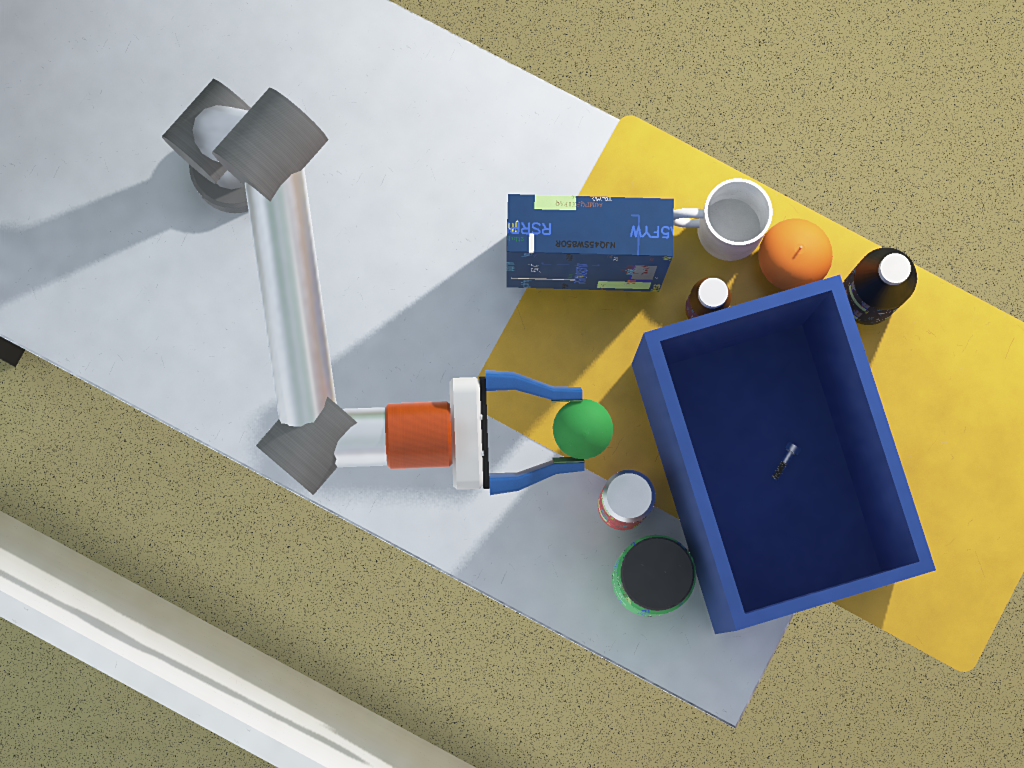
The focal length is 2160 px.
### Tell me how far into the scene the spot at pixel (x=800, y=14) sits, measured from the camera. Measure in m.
3.29

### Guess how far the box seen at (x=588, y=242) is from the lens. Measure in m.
2.13

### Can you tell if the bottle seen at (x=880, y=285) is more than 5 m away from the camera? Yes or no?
No

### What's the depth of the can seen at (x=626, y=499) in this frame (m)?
2.16

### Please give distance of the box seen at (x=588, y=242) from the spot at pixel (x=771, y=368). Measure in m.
0.30

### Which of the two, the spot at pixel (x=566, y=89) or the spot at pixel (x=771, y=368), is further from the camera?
spot at pixel (x=566, y=89)

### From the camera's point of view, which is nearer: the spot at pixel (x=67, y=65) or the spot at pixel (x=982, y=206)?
spot at pixel (x=67, y=65)

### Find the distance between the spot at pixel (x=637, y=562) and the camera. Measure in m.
2.16

